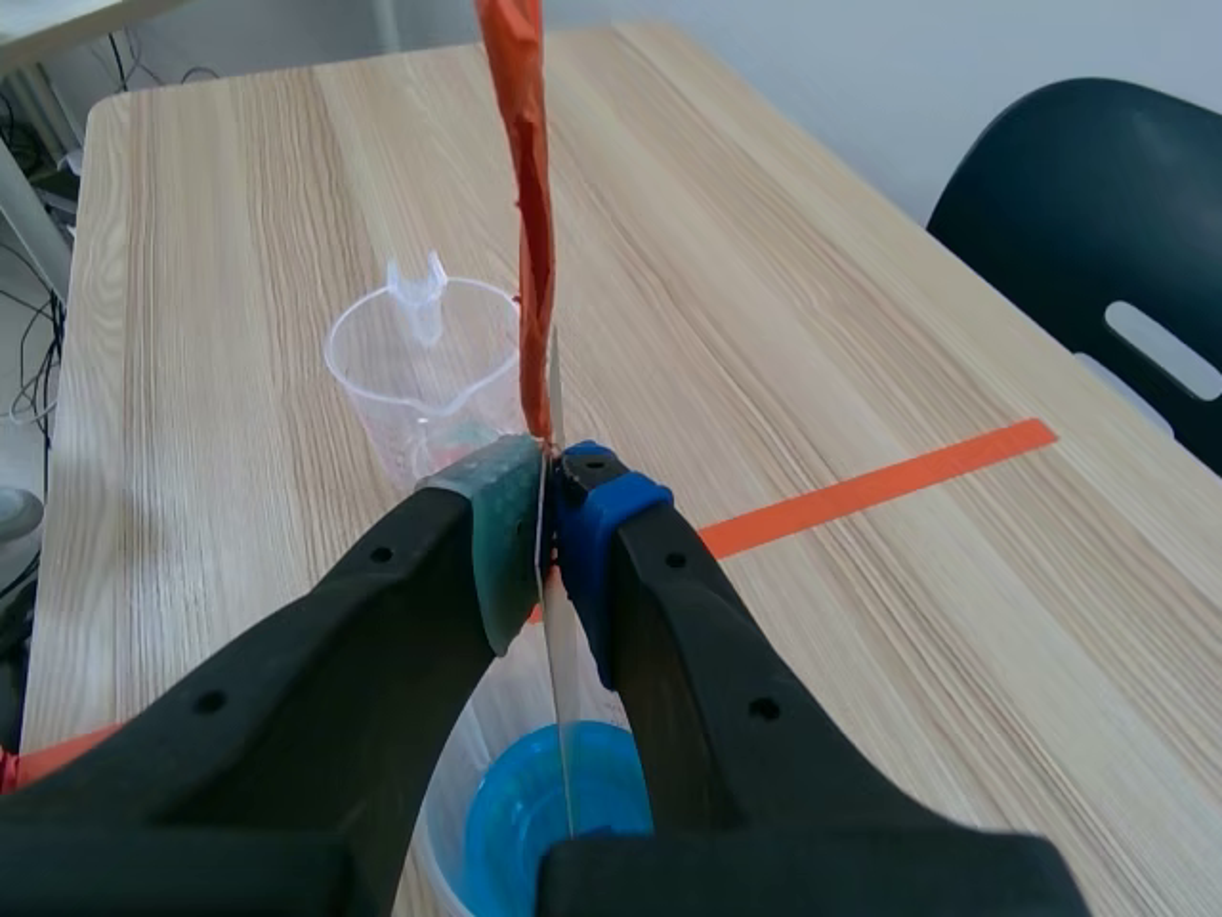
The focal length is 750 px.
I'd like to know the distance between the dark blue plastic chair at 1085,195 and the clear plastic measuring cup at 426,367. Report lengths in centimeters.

54.6

